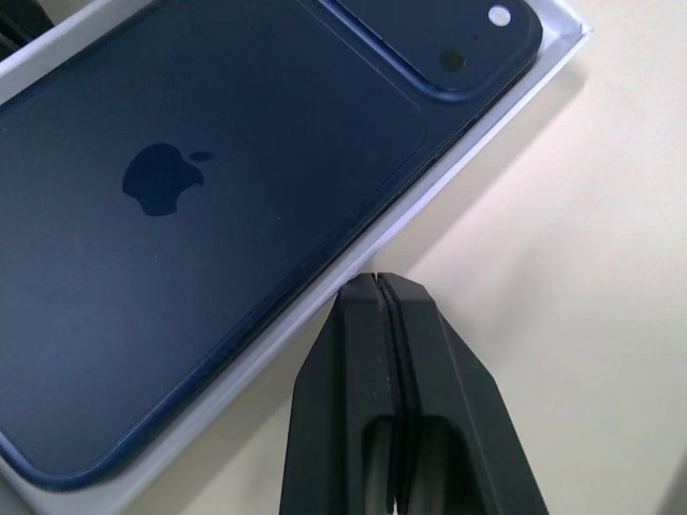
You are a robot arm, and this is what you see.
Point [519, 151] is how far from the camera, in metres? 0.120 metres
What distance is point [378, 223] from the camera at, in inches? 3.7 inches
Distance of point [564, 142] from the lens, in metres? 0.122 metres
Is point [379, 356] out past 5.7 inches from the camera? No
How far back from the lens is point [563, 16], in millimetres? 110 millimetres
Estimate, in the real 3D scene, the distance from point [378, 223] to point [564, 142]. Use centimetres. 6.7 centimetres
